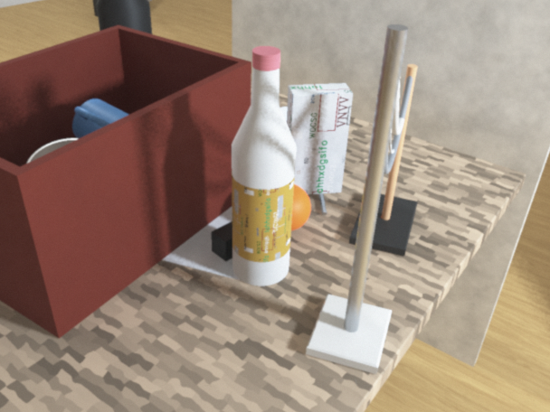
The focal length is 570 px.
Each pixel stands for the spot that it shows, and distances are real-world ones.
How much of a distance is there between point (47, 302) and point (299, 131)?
0.426m

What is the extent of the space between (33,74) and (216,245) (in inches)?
13.83

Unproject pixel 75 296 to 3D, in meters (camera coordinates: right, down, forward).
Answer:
(-0.230, 0.105, 0.660)

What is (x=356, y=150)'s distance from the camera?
3.471 feet

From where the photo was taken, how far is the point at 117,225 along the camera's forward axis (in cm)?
67.9

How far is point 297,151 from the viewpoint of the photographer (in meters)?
0.876

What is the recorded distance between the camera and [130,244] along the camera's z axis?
0.713 metres

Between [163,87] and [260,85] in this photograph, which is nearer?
[260,85]

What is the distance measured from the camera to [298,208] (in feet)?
2.643

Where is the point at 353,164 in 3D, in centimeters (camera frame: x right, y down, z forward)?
(13.9, -7.3, 101.4)

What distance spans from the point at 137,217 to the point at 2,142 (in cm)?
24.9

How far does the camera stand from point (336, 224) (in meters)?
0.864

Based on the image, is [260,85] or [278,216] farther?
[278,216]

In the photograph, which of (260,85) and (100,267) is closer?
(260,85)

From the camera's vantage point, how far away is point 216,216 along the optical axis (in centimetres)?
86.4

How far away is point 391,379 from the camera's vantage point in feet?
4.498

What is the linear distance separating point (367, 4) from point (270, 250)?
0.663 m
